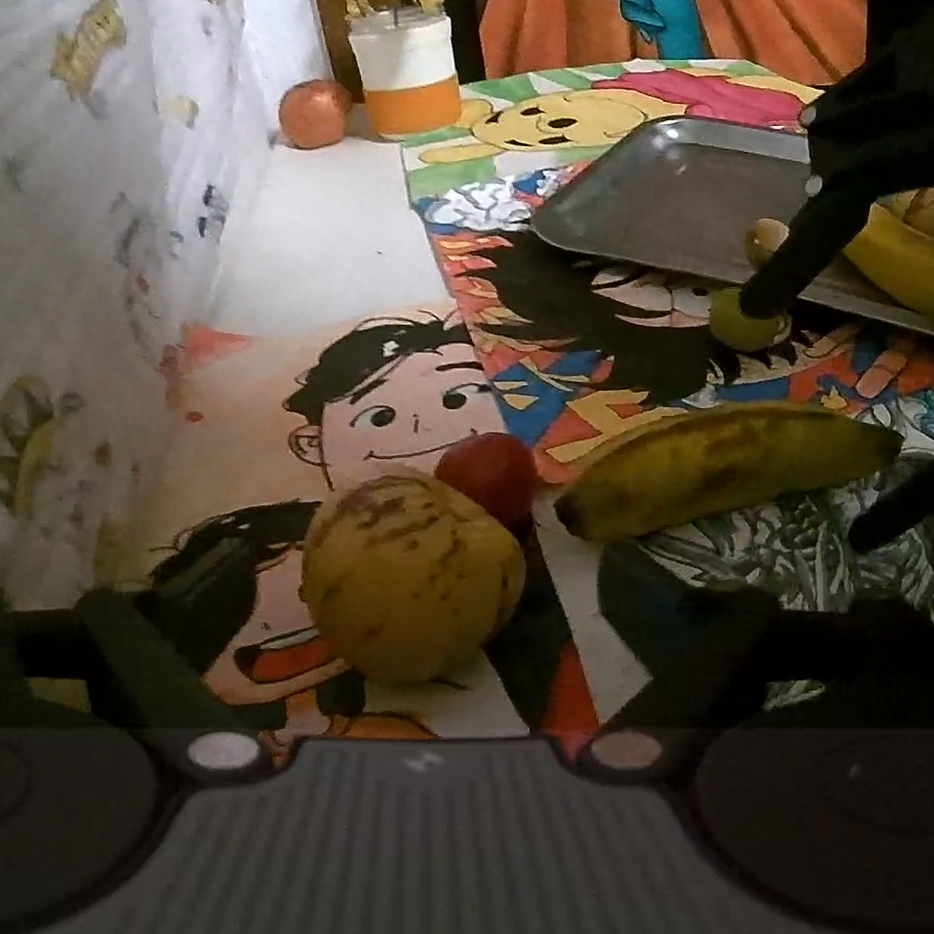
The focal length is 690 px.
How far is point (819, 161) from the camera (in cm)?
18.7
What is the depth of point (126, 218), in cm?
20.9
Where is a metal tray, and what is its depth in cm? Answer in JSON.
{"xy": [678, 198], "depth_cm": 36.8}
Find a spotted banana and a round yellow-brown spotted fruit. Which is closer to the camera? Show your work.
Spotted banana: at (725, 467), depth ≈ 18.0 cm
Round yellow-brown spotted fruit: at (412, 582), depth ≈ 14.3 cm
Depths: 14.3 < 18.0
Answer: round yellow-brown spotted fruit
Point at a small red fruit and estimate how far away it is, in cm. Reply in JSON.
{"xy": [493, 471], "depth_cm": 19.3}
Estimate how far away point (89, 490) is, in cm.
15.7
